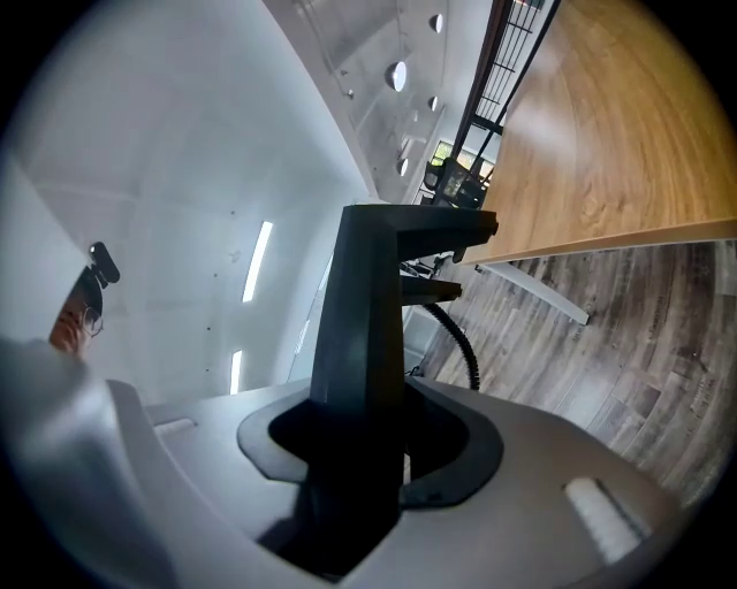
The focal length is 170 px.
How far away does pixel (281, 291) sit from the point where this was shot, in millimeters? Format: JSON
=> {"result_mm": 3233}
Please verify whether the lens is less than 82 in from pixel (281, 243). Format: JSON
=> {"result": false}
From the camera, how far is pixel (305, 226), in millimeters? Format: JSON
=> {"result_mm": 3020}
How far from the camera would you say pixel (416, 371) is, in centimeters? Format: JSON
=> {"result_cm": 287.3}
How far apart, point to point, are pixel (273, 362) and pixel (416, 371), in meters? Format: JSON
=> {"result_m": 3.378}
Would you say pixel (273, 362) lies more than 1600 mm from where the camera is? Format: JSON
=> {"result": true}
